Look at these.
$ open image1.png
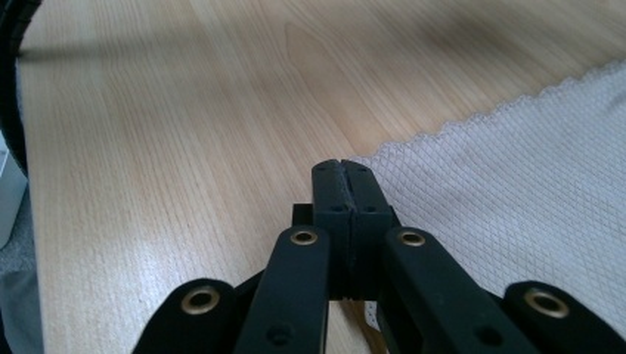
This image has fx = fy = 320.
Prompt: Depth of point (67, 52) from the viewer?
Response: roughly 16.5 centimeters

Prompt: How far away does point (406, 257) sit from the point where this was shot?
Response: roughly 6.7 centimeters

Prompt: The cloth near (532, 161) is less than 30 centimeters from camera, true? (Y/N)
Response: Y

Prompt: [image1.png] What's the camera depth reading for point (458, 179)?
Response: roughly 14.5 centimeters

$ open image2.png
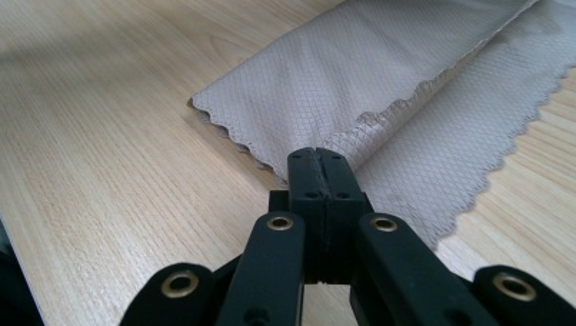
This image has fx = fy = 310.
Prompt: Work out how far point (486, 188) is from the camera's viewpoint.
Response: roughly 13.4 centimeters

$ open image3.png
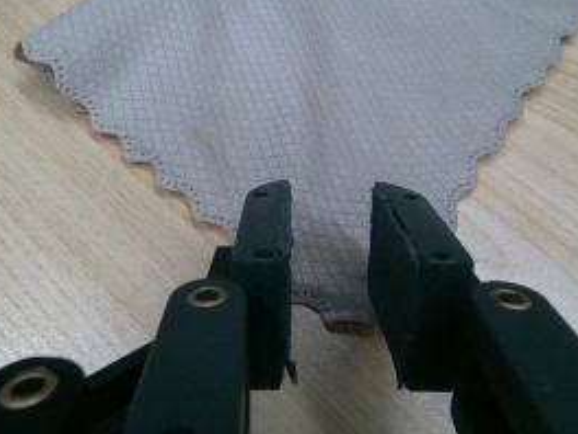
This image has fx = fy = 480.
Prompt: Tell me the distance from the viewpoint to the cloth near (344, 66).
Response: roughly 14.5 centimeters

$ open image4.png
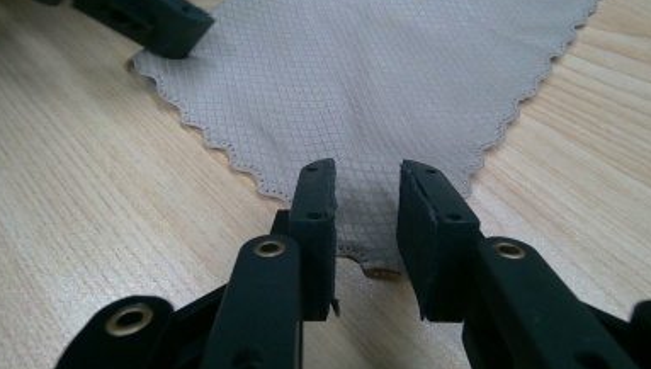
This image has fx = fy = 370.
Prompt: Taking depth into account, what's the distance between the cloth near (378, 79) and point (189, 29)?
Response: roughly 7.1 centimeters

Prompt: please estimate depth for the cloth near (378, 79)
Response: roughly 14.3 centimeters

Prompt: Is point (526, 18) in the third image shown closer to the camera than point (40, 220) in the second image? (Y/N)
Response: N

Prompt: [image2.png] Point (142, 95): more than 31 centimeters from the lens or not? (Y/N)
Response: N

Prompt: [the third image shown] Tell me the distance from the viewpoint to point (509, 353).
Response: roughly 5.8 centimeters

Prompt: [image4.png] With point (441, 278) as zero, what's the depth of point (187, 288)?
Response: roughly 3.5 centimeters

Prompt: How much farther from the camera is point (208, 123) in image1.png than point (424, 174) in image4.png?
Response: 6.2 centimeters

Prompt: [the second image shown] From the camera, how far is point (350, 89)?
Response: roughly 15.9 centimeters

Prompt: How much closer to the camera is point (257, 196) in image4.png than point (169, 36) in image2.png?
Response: 8.3 centimeters

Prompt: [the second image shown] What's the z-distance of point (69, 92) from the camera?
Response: roughly 17.7 centimeters

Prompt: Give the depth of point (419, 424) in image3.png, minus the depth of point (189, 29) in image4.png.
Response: -3.2 centimeters

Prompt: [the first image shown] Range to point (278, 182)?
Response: roughly 13.8 centimeters

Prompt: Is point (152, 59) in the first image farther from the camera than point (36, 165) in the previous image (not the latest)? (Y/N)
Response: Y

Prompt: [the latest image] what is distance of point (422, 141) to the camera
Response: roughly 12.7 centimeters

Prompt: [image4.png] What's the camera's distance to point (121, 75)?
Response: roughly 14.9 centimeters

